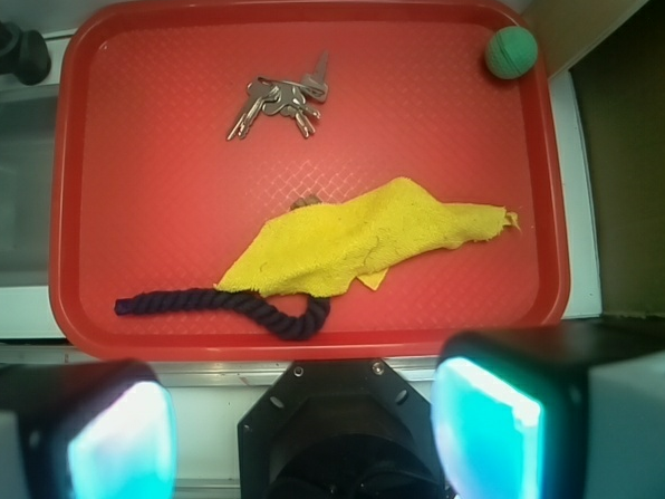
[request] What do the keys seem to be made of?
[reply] Metal.
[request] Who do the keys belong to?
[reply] I can't tell from the photo.
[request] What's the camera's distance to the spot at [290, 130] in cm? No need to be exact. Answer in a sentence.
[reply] It's 30 cm away.
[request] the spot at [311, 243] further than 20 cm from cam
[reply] yes
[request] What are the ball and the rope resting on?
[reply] A red plastic tray.
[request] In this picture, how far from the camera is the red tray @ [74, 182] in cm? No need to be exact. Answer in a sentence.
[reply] Its depth is about 27 cm.
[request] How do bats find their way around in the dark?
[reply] Many bats make high-pitched sounds and listen for the echoes.
